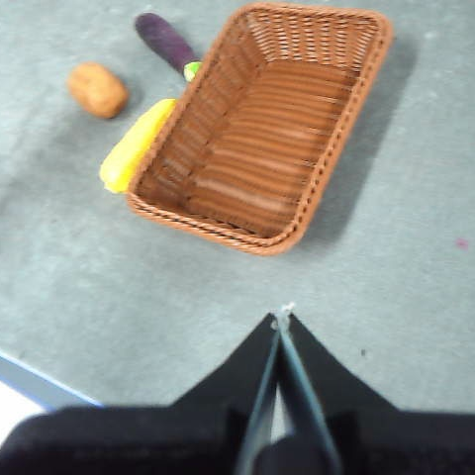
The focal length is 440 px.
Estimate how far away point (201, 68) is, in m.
0.498
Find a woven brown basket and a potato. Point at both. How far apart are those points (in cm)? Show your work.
Woven brown basket: at (237, 167), depth ≈ 50.1 cm
Potato: at (96, 89), depth ≈ 55.6 cm
Offset in the image plane ≈ 20.8 cm
Depth offset = 55.6 − 50.1 = 5.5 cm
Total distance = √(offset in the image plane² + depth offset²) = √(20.8² + 5.5²) = 21.5 cm
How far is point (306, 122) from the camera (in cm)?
50.3
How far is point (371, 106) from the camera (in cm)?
50.1
